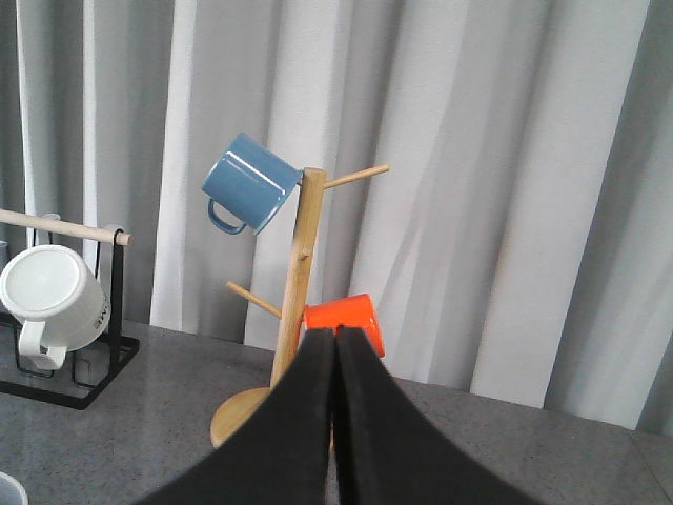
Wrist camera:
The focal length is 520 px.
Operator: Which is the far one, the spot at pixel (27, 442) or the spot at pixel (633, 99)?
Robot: The spot at pixel (633, 99)
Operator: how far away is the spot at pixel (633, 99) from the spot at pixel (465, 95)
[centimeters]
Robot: Roughly 18.3 cm
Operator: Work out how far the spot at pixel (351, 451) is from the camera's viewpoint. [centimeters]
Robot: Roughly 7.2 cm
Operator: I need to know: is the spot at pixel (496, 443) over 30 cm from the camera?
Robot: Yes
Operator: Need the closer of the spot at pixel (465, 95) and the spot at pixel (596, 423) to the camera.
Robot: The spot at pixel (465, 95)
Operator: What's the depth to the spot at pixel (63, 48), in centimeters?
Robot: Roughly 66.6 cm
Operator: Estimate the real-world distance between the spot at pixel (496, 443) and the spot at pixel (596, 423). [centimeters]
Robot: Roughly 16.4 cm
